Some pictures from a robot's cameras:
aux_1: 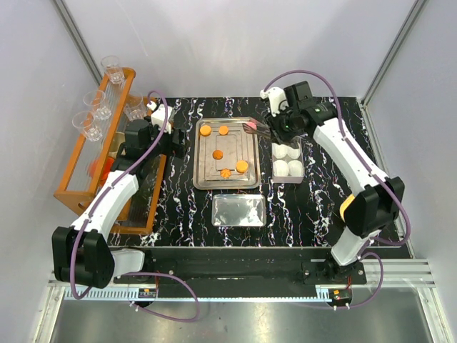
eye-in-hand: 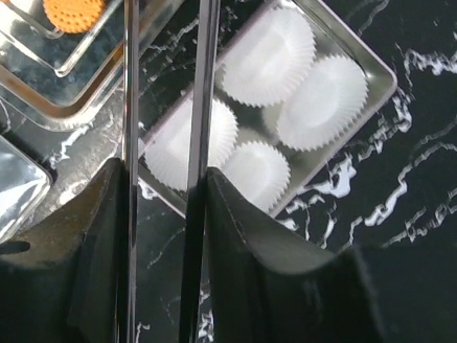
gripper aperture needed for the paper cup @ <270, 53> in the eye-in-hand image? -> 8.3 centimeters
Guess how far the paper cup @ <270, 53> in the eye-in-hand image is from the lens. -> 32.1 centimeters
